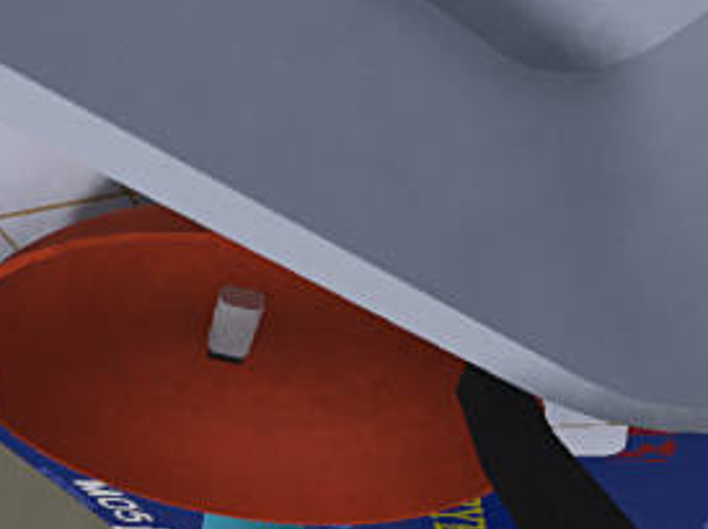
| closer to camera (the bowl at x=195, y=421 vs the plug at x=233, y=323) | The plug |
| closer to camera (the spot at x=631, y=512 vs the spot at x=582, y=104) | The spot at x=582, y=104 |
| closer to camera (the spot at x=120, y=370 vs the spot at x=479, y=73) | The spot at x=479, y=73 |
